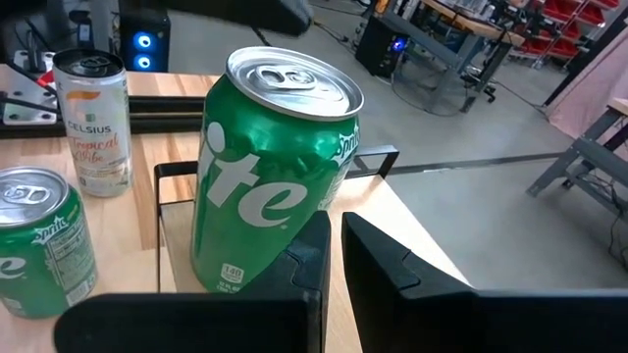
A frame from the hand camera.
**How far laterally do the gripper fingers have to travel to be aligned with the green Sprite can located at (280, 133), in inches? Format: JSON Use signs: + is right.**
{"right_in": -0.9}

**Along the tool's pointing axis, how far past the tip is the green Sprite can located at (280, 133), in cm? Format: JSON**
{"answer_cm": 1.5}

